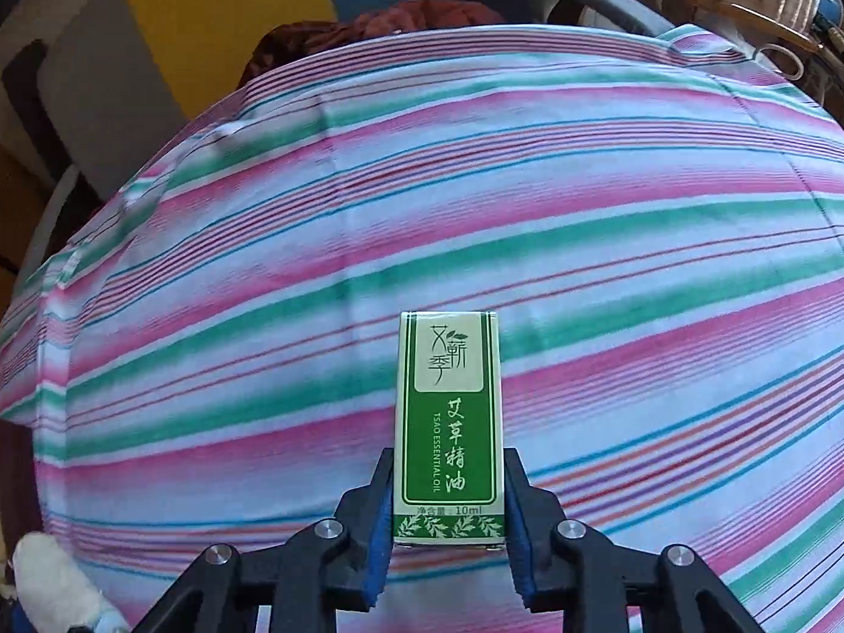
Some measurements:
**Can you estimate how wide the small green box actually is?**
The small green box: about 2.9 centimetres.

**Tell me the distance between the camera and the small green box.**
The small green box sits about 9.5 centimetres away.

